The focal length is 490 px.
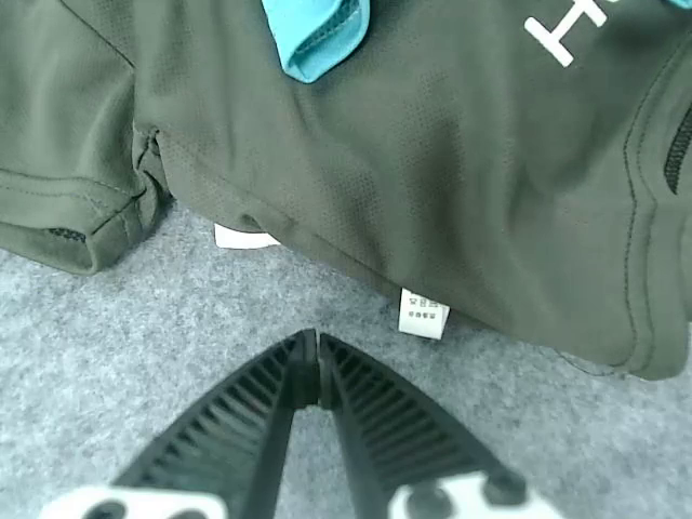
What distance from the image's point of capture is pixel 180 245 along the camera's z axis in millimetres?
167

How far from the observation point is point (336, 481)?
0.483 ft

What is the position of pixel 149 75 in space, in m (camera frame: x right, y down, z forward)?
(-0.061, -0.058, 0.154)

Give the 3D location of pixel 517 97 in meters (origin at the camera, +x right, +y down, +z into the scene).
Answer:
(0.050, -0.047, 0.141)

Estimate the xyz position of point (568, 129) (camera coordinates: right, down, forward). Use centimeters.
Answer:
(7.1, -4.2, 15.5)

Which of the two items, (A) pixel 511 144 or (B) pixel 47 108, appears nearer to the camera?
(A) pixel 511 144

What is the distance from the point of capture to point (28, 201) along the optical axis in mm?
161

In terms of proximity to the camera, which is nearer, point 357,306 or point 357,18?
point 357,18

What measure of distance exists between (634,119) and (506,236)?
0.071 meters

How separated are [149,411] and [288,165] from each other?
0.282 feet

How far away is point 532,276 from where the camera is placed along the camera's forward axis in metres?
0.148

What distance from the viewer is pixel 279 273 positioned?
6.54 inches

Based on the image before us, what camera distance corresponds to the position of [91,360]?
0.502ft

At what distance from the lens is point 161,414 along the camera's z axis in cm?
14.9

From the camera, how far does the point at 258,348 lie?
0.158 m

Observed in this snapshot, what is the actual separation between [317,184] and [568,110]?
0.081 m

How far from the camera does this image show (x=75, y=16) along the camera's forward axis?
6.36 inches

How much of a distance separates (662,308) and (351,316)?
0.318 ft

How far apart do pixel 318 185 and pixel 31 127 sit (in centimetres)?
10.2

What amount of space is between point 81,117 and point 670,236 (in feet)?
0.659
